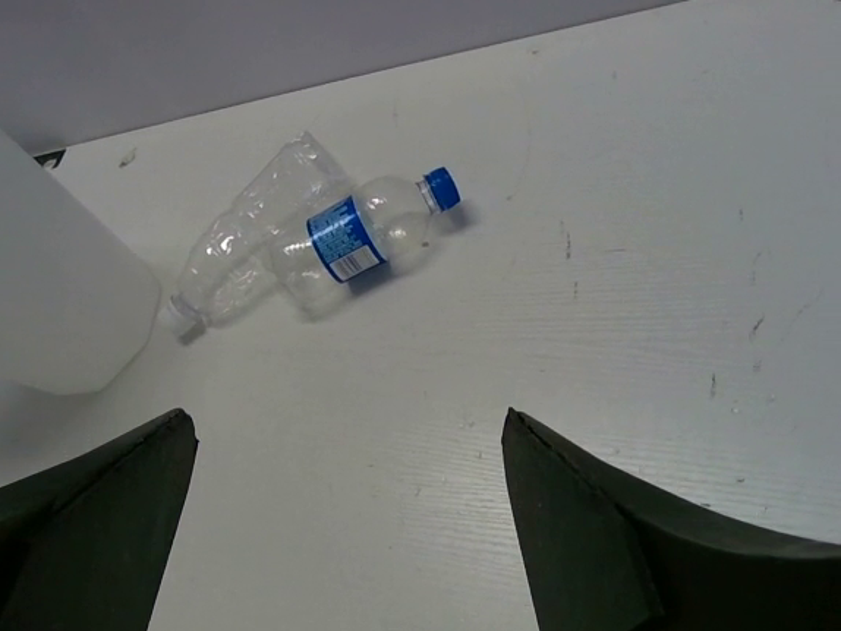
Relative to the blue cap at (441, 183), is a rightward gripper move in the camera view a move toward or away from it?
toward
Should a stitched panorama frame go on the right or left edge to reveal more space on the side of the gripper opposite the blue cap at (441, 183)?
left
